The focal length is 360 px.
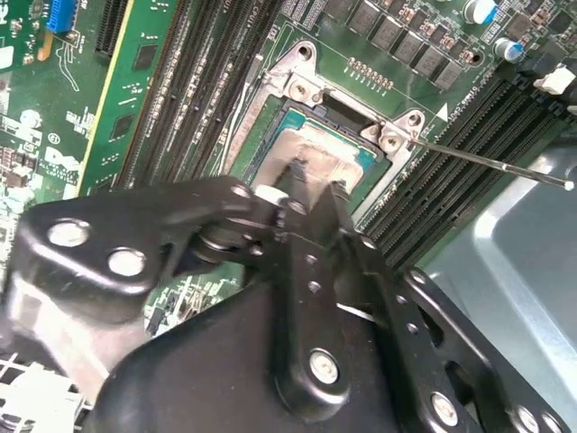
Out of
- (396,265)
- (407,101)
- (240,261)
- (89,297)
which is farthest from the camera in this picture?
(396,265)

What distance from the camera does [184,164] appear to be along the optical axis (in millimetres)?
168

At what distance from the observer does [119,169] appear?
0.16m

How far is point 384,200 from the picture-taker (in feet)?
0.59

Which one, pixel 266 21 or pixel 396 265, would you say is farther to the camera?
pixel 396 265

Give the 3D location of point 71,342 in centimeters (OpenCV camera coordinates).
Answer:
(-3.5, 2.1, 5.8)

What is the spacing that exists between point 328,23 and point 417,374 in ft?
0.41

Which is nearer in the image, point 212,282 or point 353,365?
point 353,365

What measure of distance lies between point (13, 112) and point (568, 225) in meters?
0.24

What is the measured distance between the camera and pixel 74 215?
0.07 metres

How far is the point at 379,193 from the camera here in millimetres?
177

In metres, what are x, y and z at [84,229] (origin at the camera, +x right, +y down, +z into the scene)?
(-0.039, 0.003, 0.068)

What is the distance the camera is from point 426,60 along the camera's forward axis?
5.40 inches

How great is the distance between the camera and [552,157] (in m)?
0.16

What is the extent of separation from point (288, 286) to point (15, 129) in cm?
15.8

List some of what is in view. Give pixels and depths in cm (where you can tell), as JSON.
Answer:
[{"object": "cpu", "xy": [324, 148], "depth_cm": 15.6}, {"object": "thin wire locking lever", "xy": [487, 163]}]

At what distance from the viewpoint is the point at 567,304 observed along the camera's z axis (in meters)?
0.13
